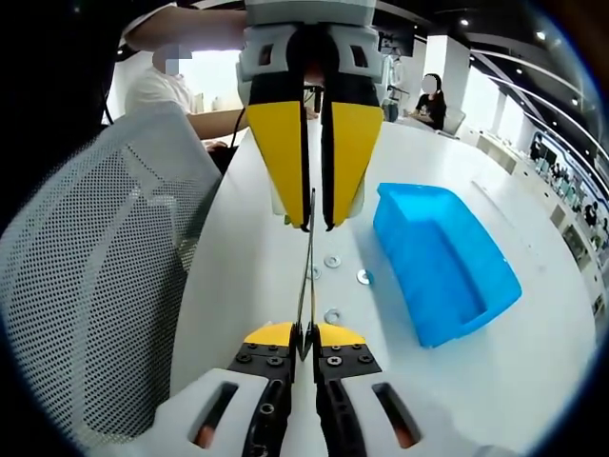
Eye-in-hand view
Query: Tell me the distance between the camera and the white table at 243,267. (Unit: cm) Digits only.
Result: 18.0
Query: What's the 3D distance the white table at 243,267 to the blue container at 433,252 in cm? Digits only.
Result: 20.7
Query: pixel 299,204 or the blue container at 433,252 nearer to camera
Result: pixel 299,204
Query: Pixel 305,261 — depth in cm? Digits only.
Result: 18.9
